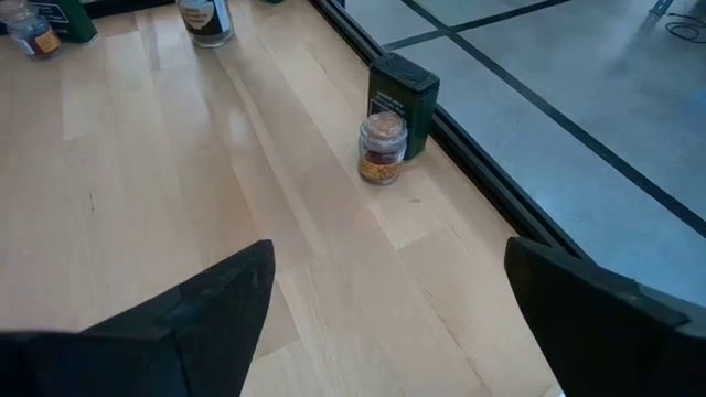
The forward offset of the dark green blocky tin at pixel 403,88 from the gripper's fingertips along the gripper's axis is 8 in.
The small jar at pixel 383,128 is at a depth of 12 in.
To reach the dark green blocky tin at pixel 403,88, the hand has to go right.
